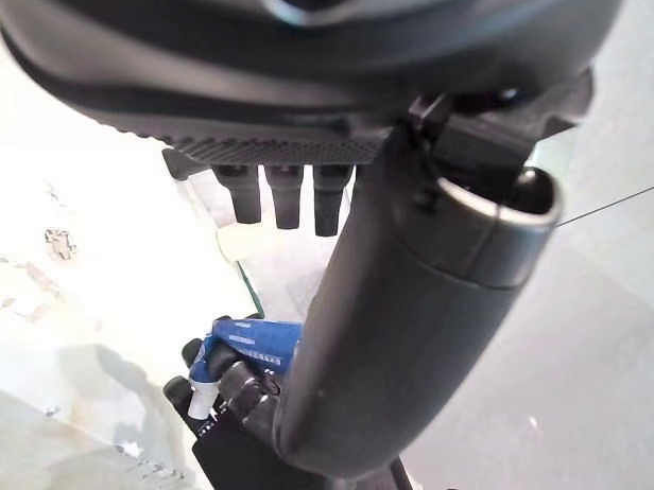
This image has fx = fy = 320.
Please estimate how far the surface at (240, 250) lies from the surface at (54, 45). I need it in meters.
~0.644m
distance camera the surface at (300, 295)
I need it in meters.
The camera is 0.885m from the surface at (300, 295).
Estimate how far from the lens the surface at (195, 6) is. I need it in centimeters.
4.2cm, roughly.
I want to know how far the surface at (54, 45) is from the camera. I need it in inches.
That's 1.7in.
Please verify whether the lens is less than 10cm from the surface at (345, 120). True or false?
true
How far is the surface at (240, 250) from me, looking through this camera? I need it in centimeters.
It's roughly 67.0cm from the lens.
